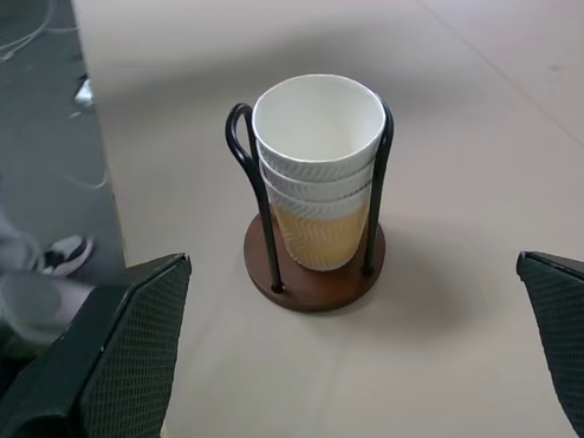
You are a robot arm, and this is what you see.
Prompt: Measure the paper cups at (x=318, y=167) to the spot at (x=114, y=119), straight line. (in cm)
Response: ~29.3 centimetres.

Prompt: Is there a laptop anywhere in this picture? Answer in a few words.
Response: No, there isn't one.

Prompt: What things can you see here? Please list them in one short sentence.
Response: I see a stack of paper cups in a holder with a round brown base on a pale table, two dark gripper fingers, and a blurry shoe and cables on the floor.

Prompt: How far does the spot at (x=459, y=272) lie from the point of view of this shot (cm)?
Response: ~33.3 centimetres.

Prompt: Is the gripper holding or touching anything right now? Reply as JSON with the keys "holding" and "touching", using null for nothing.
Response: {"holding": null, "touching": null}

Prompt: How far does the paper cups at (x=318, y=167) lie from the point of view of this shot (cm)?
Response: ~23.6 centimetres.

